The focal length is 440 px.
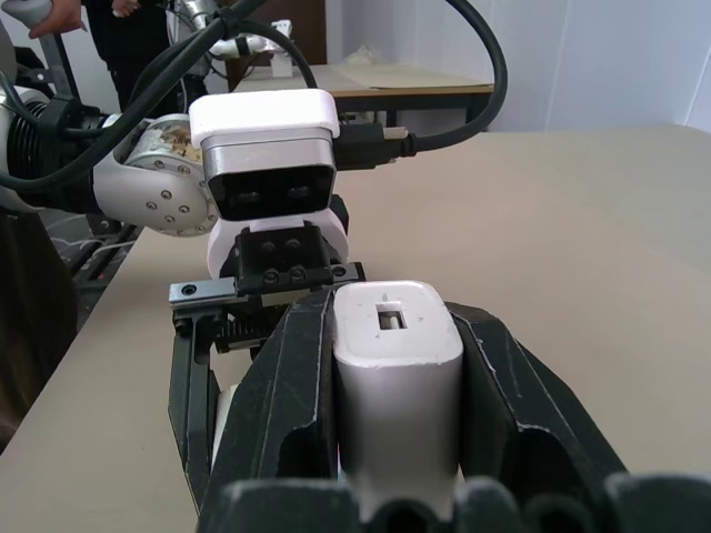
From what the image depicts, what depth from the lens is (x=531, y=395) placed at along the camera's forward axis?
6.2cm

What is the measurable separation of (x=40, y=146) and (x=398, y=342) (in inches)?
9.38

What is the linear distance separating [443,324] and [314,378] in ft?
0.09

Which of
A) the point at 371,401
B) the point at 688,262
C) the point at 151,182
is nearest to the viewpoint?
the point at 371,401

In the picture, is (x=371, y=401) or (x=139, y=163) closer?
(x=371, y=401)

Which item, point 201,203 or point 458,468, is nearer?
point 458,468

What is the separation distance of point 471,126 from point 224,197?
0.326 feet

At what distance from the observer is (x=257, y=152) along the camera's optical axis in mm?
138

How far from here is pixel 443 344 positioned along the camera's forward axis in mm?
73

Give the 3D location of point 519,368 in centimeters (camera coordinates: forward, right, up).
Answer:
(6.6, 2.6, -1.6)

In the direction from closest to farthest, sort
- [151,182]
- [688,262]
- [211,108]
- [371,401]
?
[371,401] → [211,108] → [151,182] → [688,262]

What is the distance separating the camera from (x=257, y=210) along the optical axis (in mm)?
164

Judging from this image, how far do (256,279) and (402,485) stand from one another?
103 mm

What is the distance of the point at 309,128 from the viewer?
5.54 inches

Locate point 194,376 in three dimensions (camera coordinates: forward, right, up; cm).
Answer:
(15.0, -5.3, -3.8)

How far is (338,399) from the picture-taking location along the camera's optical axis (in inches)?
2.88

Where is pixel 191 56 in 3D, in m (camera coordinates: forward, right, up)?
(0.152, -0.055, 0.073)

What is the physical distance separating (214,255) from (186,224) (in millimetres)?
70

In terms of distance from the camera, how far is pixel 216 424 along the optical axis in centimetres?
14.0

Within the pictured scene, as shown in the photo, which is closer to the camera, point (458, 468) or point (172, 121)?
point (458, 468)

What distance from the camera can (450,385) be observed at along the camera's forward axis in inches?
2.80

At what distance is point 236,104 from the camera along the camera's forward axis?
0.450ft

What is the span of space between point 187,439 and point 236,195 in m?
0.08
